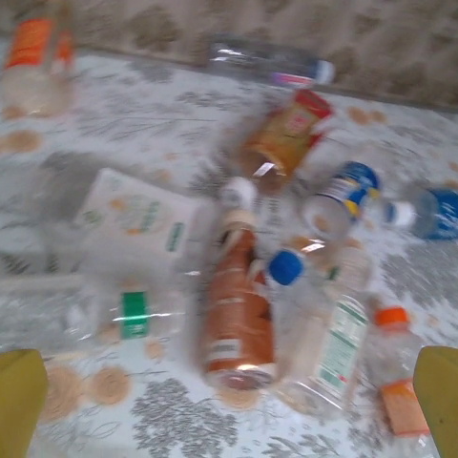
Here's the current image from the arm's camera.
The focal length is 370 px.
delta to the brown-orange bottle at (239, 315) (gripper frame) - 0.01 m right, 0.11 m down, 0.16 m forward.
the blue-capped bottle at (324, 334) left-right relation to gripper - Right.
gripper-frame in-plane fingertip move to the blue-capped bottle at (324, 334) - 0.08 m right, 0.14 m down.
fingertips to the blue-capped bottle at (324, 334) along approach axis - 0.16 m.
